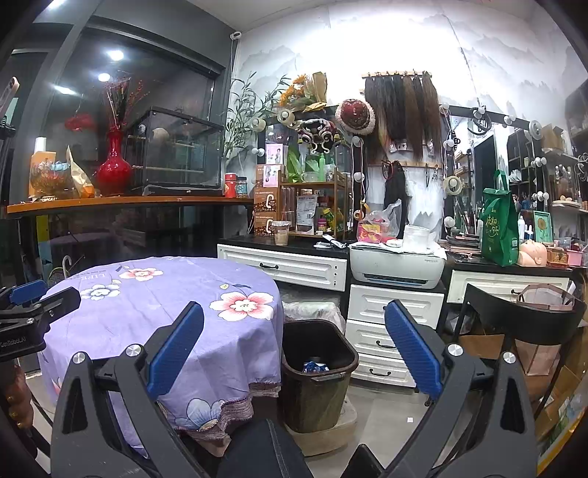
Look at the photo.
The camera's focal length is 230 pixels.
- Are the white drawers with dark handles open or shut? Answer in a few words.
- They are shut.
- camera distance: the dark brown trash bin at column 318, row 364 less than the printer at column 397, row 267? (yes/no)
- Yes.
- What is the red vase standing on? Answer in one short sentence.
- It is standing on a wooden ledge.
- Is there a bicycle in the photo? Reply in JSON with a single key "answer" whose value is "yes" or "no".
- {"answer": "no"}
